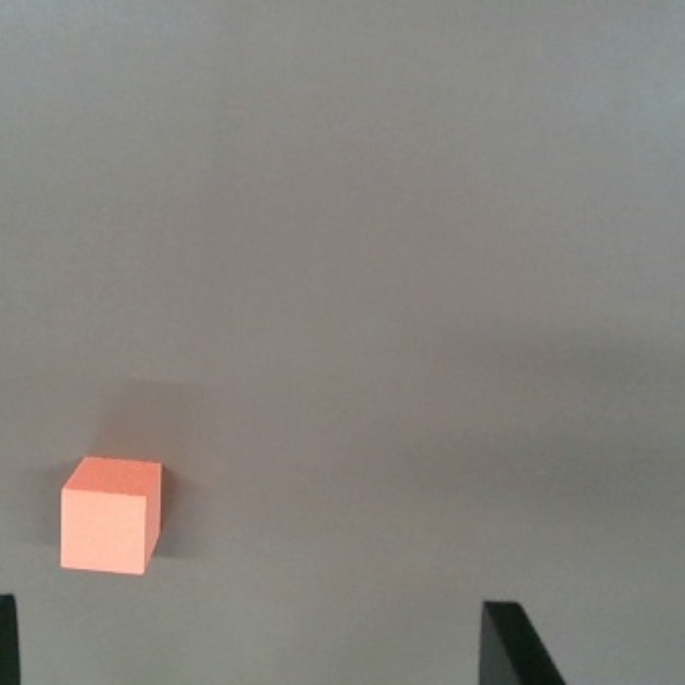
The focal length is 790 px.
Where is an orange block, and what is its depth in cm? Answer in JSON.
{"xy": [110, 496], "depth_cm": 55.5}
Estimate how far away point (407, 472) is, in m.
0.608
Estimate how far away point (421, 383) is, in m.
0.590
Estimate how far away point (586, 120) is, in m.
0.541
